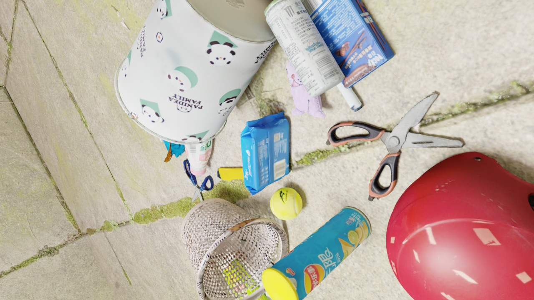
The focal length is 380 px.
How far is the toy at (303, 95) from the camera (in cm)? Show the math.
Opposite edges: (289, 61), (297, 115)
True size across the view ≈ 9.2 cm
Size in pixels = √((297 - 289)² + (115 - 61)²) = 55 px
Distance = focal length · true size / size in pixels = 380 · 9.2 / 55 = 63.6 cm
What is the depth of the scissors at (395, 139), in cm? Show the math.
Opposite edges: (333, 146), (437, 92)
True size across the view ≈ 18.0 cm
Size in pixels = √((437 - 333)² + (146 - 92)²) = 117 px
Distance = focal length · true size / size in pixels = 380 · 18.0 / 117 = 58.5 cm
